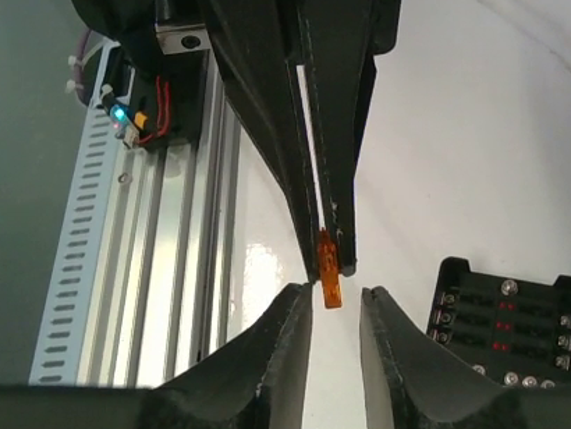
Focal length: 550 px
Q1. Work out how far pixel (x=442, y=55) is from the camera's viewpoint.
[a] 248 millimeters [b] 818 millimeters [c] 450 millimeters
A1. c

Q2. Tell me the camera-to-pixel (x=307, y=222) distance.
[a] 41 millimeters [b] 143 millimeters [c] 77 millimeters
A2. b

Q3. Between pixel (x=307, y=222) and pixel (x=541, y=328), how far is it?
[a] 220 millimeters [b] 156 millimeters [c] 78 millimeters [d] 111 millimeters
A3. a

